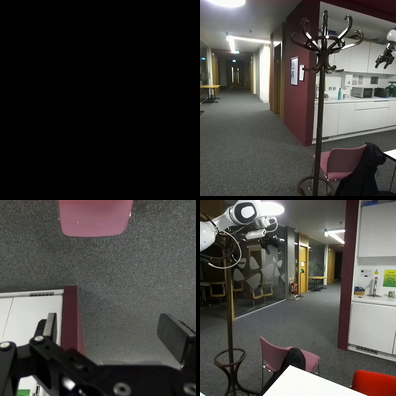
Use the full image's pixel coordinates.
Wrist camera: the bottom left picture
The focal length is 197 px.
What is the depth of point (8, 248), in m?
1.935
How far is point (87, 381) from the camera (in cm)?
7.9
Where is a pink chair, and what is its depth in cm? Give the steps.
Position in the image: (94, 219)
Opposite edges: (58, 218), (129, 218)
Size in pixels = 129 - 58 = 71 px
True size ~ 42.1 cm
Distance from the camera = focal length * true size / size in pixels = 197 * 42.1 / 71 = 116.8 cm
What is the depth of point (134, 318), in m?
2.880
